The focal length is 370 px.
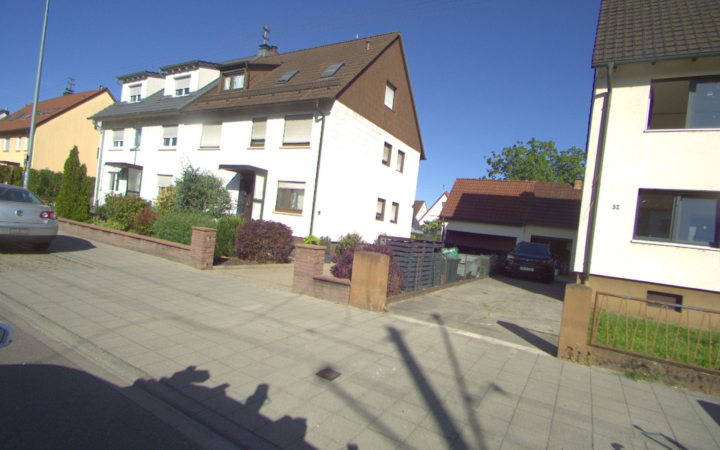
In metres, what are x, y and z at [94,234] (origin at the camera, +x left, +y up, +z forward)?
(8.41, 0.03, 11.66)

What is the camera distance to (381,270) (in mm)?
6357

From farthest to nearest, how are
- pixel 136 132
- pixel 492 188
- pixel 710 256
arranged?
pixel 492 188 → pixel 136 132 → pixel 710 256

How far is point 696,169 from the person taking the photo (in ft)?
29.2

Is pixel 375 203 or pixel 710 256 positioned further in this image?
pixel 375 203

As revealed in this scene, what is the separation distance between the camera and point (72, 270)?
7189 mm

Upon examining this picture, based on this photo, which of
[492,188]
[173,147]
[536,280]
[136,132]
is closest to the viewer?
[536,280]

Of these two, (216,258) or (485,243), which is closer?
(216,258)

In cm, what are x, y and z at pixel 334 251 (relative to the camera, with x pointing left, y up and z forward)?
(114, -65, 1562)

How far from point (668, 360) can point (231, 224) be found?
1047cm

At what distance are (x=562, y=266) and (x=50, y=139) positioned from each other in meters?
40.0

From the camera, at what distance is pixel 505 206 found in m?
23.9

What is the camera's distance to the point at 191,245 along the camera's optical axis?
36.0 feet

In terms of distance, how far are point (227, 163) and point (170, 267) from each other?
10083mm

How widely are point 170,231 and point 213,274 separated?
3259mm

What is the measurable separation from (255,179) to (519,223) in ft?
51.5

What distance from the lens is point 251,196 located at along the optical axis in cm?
1707

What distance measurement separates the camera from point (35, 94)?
46.2ft

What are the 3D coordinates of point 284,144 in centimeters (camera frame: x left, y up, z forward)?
(332, 375, 1595)

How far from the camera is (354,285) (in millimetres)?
6632

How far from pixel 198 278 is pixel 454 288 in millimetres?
6683

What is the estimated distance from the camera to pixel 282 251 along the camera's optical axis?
1108 cm

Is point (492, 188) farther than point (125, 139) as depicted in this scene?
Yes
